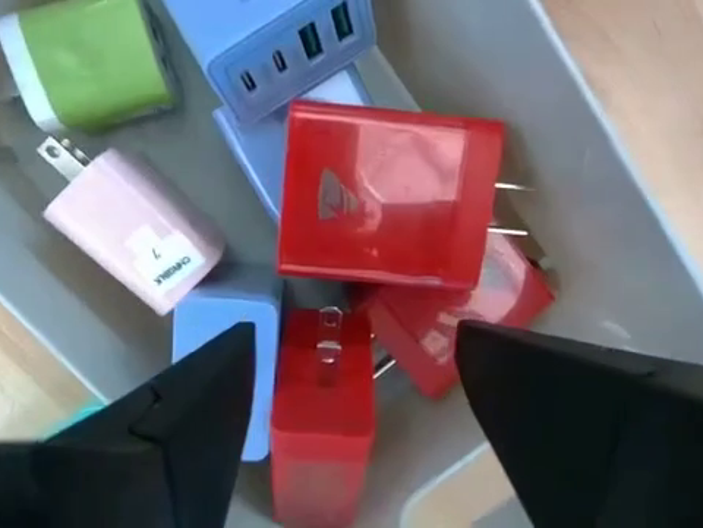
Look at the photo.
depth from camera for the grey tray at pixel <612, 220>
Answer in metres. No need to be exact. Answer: 0.13 metres, roughly.
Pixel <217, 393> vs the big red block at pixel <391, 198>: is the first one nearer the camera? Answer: Yes.
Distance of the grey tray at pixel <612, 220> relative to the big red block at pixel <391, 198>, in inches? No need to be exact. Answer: That's roughly 2 inches.
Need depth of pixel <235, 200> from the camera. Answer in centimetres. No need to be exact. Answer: I'd say 17 centimetres.
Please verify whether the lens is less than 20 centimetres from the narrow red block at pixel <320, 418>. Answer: Yes.
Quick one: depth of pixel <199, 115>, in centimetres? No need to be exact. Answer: Estimated at 16 centimetres.
